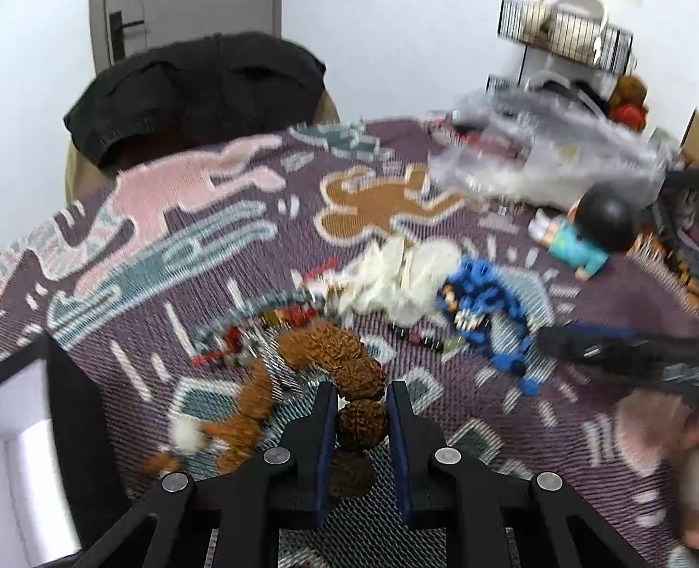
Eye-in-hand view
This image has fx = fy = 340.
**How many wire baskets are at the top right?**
There appears to be one wire basket at the top right.

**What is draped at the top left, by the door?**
It is a piece of black clothing or cloth.

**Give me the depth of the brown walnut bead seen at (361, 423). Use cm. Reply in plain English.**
The brown walnut bead seen at (361, 423) sits 10.8cm from the camera.

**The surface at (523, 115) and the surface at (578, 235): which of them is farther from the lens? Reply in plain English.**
From the camera's viewpoint, the farther of the surface at (523, 115) and the surface at (578, 235) is the surface at (523, 115).

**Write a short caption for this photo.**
A gripper reaches toward a string of brown beads on a patterned purple cloth, with other trinkets nearby.

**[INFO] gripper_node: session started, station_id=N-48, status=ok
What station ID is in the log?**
The station ID is N-48.

